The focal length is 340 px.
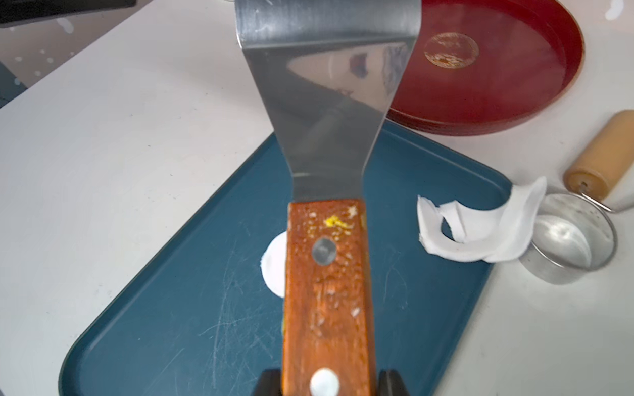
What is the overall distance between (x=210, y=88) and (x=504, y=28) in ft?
1.383

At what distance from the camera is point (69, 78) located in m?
0.547

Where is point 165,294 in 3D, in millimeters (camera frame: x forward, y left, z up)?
(330, 141, -85)

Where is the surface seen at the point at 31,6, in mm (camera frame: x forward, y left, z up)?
(181, 145, 91)

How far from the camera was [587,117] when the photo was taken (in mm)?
367

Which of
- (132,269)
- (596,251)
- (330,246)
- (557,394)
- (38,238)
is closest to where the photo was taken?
(330,246)

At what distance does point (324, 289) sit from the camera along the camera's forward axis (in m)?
0.086

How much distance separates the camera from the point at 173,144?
441mm

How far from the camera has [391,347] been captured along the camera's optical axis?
0.275 metres

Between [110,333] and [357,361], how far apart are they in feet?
1.054

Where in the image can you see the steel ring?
[568, 236]

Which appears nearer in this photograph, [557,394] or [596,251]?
[557,394]

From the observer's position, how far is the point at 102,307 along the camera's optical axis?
340 mm

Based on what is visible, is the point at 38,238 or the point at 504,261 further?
the point at 38,238

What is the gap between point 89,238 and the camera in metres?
0.385

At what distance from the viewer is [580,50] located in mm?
386

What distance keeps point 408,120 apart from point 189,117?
28.6 centimetres

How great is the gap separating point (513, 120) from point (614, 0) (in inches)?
10.23
